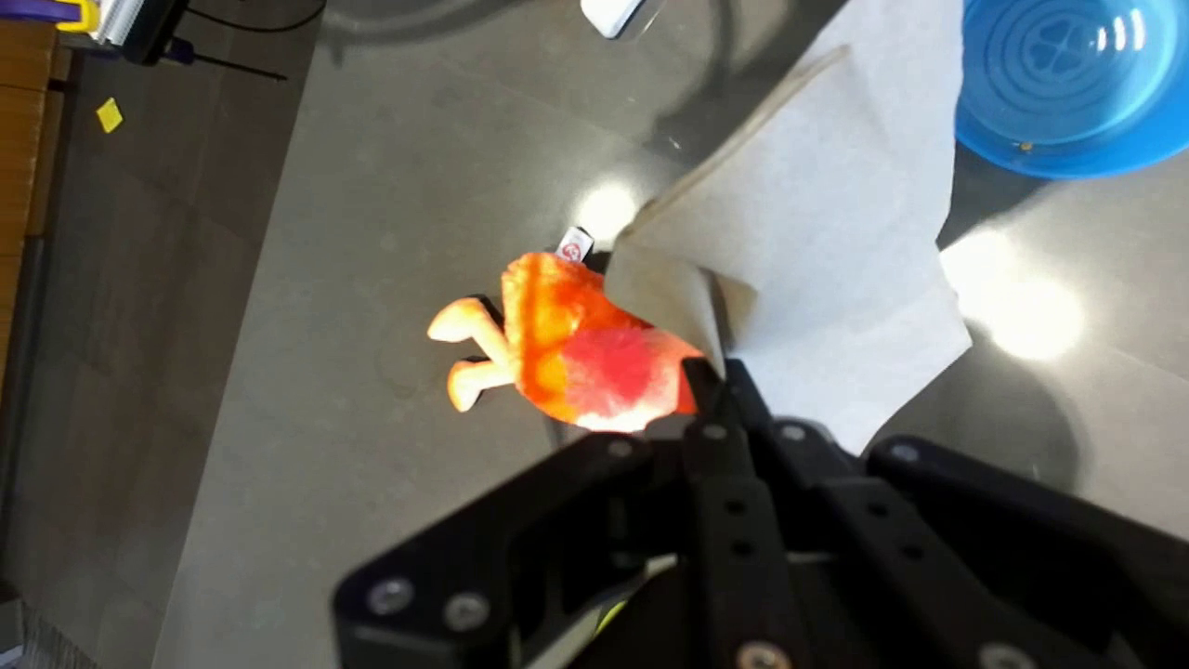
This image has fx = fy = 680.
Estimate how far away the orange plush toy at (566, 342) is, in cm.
35.1
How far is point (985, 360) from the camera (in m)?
0.336
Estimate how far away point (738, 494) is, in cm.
10.0
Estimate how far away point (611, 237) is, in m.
0.396
